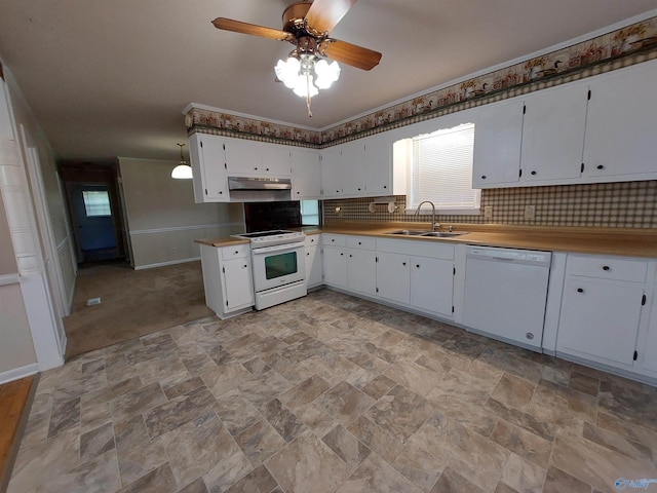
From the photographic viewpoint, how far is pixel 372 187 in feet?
11.9

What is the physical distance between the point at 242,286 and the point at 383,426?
2192 millimetres

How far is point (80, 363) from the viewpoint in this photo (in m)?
2.33

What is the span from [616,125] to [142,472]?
368 centimetres

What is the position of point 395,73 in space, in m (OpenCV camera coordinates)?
(0.63, -1.63, 2.55)

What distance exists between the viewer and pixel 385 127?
11.3 ft

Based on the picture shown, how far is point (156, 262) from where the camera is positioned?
240 inches

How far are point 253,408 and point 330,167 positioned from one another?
3.41 meters

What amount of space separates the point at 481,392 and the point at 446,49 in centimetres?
258

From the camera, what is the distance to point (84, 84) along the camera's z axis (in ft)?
8.15

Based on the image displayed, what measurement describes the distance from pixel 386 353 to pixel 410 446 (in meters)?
0.88

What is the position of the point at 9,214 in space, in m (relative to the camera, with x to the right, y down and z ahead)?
(-2.40, -0.24, 2.04)

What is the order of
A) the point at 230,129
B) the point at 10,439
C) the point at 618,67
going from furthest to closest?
1. the point at 230,129
2. the point at 618,67
3. the point at 10,439

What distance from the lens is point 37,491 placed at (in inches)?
50.1

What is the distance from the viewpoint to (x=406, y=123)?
10.6 feet

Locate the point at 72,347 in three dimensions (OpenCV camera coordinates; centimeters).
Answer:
(-243, 96, 257)

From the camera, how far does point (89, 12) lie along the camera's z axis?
1602mm

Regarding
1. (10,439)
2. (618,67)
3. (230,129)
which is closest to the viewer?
(10,439)

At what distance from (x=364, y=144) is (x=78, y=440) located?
3770 millimetres

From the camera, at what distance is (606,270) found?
1873 millimetres

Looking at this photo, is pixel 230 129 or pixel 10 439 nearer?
pixel 10 439

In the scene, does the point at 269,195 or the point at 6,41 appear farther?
the point at 269,195
